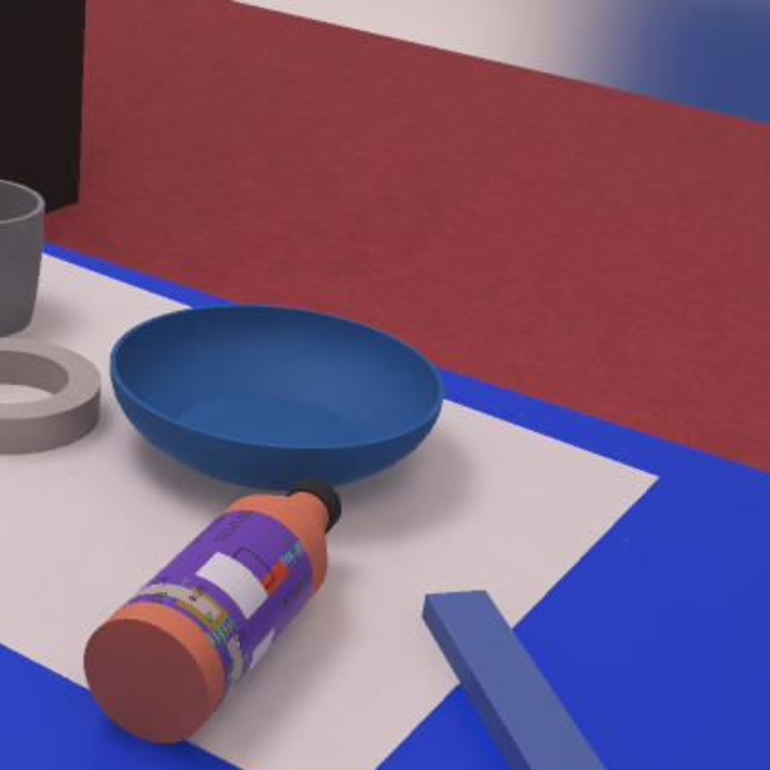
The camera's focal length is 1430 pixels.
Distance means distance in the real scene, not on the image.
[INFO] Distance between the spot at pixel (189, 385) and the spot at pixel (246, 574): 29.4 cm
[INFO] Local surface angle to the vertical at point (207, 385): 56°
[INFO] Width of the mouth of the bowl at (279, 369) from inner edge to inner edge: 19.7 cm
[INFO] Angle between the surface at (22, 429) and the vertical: 0°
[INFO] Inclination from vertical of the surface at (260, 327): 20°
